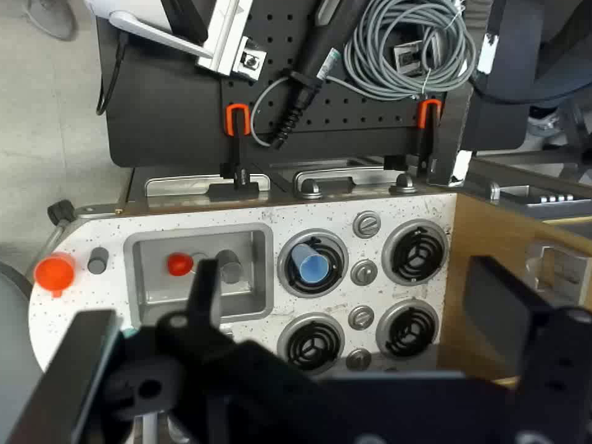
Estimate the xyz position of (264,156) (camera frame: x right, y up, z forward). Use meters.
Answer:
(-0.041, 0.085, 0.583)

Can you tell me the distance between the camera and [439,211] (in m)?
0.85

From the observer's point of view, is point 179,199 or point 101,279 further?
point 179,199

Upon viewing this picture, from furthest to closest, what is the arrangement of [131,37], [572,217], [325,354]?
[325,354], [572,217], [131,37]

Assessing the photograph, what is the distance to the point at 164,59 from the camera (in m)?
0.51

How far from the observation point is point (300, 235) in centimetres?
78.8

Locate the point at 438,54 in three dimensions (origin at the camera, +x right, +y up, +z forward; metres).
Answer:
(0.182, 0.215, 0.594)

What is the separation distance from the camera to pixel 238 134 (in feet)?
1.78

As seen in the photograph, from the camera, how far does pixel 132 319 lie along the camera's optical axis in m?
0.76

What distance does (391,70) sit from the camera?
566mm

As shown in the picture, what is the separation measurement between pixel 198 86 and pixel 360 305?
1.698ft

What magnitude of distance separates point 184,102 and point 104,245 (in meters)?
0.31

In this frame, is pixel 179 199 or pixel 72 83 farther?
pixel 72 83

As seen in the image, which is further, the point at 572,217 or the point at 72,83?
the point at 72,83

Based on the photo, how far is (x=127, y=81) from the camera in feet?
1.67

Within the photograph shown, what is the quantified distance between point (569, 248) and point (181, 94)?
1.799ft

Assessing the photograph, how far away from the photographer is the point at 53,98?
1117 millimetres

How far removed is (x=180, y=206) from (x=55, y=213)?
0.56m

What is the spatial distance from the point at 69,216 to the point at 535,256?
1059 millimetres

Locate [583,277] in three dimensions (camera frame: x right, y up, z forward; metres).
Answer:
(0.374, -0.073, 0.616)

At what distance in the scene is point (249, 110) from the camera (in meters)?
0.55

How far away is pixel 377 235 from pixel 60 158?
0.86 meters

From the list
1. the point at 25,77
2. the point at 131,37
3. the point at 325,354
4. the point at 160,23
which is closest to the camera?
the point at 160,23
